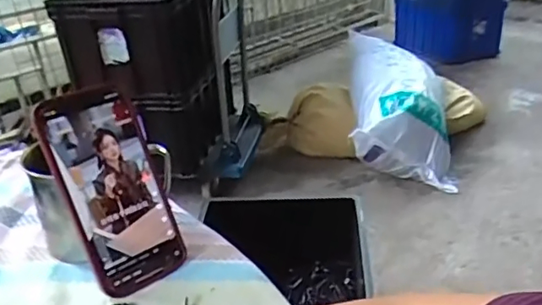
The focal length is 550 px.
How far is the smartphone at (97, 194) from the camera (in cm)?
43.9
